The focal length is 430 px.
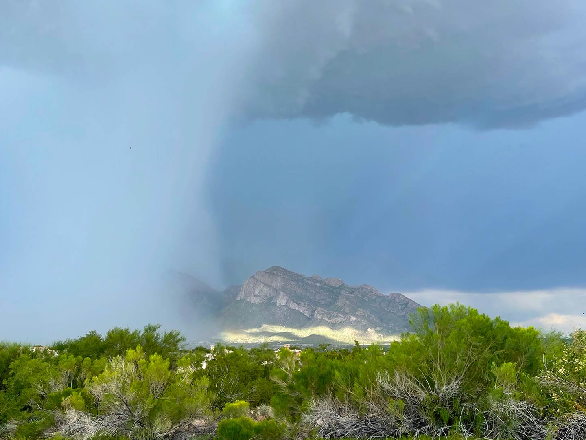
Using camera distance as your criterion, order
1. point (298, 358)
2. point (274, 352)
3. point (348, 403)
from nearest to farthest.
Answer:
1. point (348, 403)
2. point (298, 358)
3. point (274, 352)

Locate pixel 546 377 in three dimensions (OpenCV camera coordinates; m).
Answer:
(5.20, 3.23, 8.77)

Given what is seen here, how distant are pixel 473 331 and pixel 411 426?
283 cm

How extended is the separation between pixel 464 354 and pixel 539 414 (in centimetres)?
180

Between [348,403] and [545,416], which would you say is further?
[348,403]

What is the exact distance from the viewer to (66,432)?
1248cm

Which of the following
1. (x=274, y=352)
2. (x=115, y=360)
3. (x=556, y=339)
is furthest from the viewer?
(x=274, y=352)

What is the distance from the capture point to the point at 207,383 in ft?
41.6

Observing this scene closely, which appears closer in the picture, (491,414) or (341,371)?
(491,414)

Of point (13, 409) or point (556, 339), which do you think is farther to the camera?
point (556, 339)

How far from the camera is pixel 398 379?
31.3ft

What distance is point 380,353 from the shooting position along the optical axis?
1160 cm

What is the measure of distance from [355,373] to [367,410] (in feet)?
3.19

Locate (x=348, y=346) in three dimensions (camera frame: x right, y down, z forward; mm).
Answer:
(7142, 16160, 55242)

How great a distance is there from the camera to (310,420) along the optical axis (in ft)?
34.0

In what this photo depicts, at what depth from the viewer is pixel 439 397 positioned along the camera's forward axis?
9.42m

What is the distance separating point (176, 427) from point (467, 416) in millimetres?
7492

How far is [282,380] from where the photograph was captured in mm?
13200

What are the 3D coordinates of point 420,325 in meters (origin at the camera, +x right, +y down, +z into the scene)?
(3.45, 2.87, 11.63)

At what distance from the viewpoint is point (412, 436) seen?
8755mm

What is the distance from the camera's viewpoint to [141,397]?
38.0 ft

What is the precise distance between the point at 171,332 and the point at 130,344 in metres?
2.46

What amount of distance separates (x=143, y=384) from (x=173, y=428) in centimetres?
145
